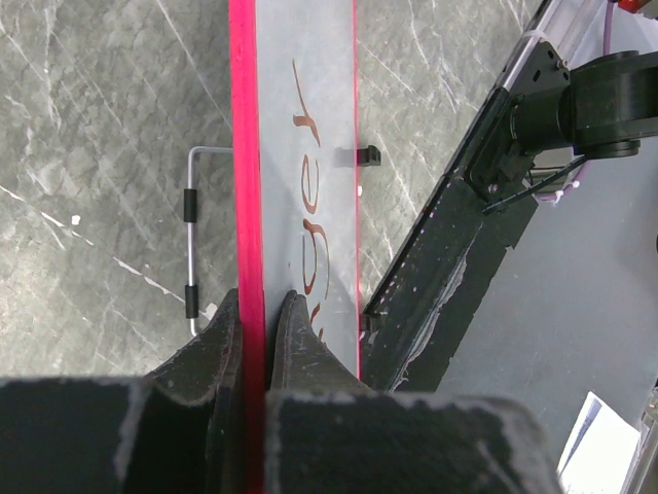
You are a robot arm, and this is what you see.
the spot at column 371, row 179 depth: 43.2cm
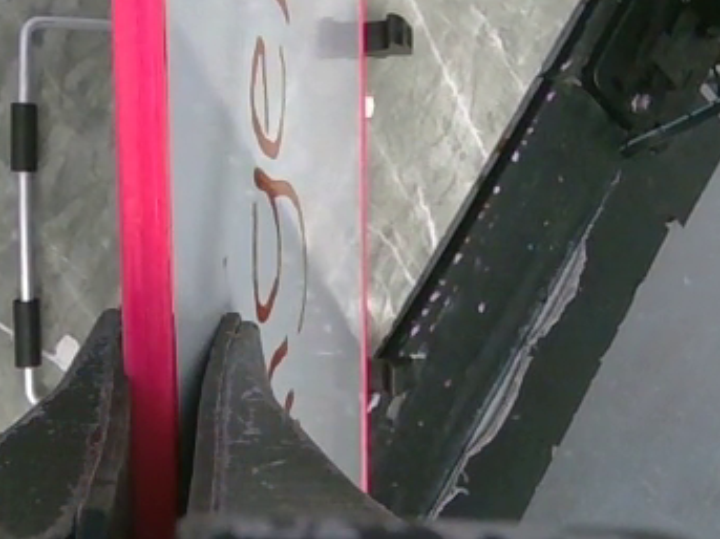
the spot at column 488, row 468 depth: 47.7cm
